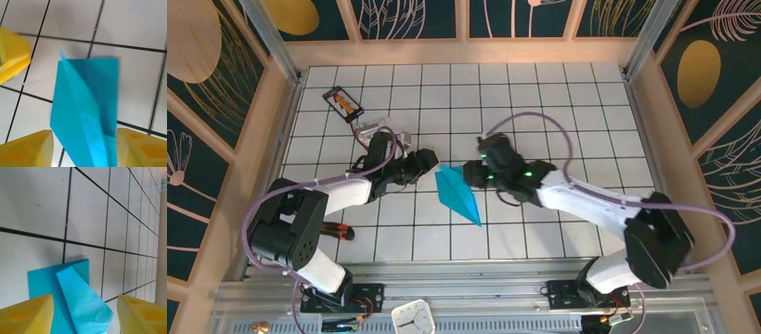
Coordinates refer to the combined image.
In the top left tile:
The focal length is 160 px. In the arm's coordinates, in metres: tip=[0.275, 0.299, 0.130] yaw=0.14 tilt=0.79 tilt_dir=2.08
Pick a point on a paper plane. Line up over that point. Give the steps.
Paper plane: at (85, 104)
Where the gripper would land: (117, 128)
Gap right in the image ~ -0.034 m
Gap up in the image ~ 0.029 m
Image right, in the arm's axes = (cos(yaw), sin(yaw)) = (cos(0.14), sin(0.14)) = (0.990, 0.140)
Image up, in the arm's axes = (-sin(yaw), cos(yaw)) = (-0.140, 0.990)
Move = gap right * image right + gap up * image up = -0.034 * (0.990, 0.140) + 0.029 * (-0.140, 0.990) = (-0.038, 0.024) m
New position = tip + move = (0.275, 0.299) + (-0.038, 0.024) = (0.237, 0.323) m
Distance to move = sqrt((-0.038)**2 + 0.024**2) = 0.045 m
Lined up already (within 0.02 m)? 0.045 >= 0.02, so no
